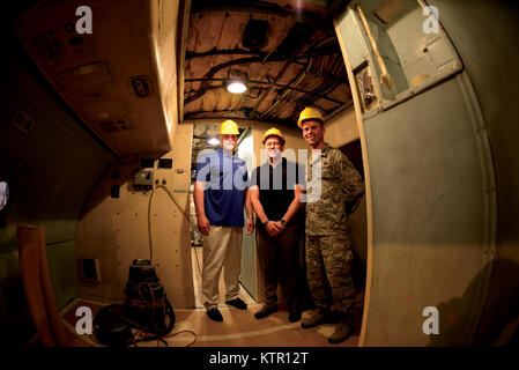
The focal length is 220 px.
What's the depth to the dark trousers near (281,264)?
2.20 metres
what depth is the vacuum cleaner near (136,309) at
1.80 metres
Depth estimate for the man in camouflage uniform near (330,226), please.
1.75 metres
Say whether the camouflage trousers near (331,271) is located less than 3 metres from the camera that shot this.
yes
